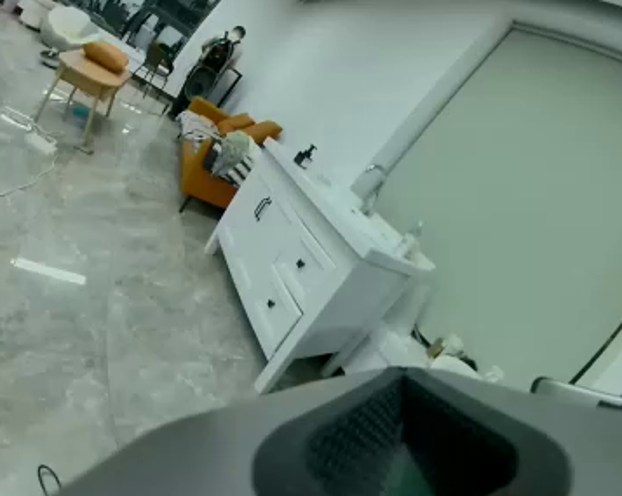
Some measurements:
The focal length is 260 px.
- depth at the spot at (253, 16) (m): 3.485
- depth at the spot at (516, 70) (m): 1.107
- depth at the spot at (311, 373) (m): 1.320
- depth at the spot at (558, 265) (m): 0.822
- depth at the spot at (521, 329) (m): 0.895
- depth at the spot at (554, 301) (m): 0.807
